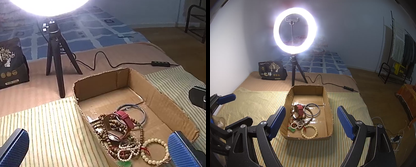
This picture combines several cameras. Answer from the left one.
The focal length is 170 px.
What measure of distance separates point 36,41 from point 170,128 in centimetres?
75.6

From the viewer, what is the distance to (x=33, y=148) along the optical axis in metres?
0.32

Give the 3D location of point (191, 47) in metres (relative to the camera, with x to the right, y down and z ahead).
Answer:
(0.905, -0.363, 1.546)

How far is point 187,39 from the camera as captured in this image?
1.72 m

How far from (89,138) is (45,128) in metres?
0.11

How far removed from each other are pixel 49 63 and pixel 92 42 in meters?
0.32

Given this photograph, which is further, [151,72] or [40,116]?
[151,72]

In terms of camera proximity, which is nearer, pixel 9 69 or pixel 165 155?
pixel 165 155

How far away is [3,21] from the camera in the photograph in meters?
0.98

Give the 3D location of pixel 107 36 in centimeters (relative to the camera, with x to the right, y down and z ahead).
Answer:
(2.5, -24.5, 85.7)

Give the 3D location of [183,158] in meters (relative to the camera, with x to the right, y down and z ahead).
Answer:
(0.048, 0.044, 0.087)

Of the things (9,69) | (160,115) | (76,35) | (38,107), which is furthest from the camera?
(76,35)

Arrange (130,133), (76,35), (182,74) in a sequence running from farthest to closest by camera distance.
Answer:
(76,35)
(182,74)
(130,133)

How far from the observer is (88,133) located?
0.36 metres

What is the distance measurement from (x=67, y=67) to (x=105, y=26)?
533 millimetres

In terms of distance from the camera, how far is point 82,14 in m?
1.27

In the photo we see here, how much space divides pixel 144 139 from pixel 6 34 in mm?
1042

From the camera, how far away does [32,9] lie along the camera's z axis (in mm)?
367

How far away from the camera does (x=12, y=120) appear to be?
378 millimetres

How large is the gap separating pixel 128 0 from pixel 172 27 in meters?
0.73

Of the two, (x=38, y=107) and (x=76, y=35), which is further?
(x=76, y=35)

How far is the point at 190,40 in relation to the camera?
1.70 m

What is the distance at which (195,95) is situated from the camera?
0.14 metres
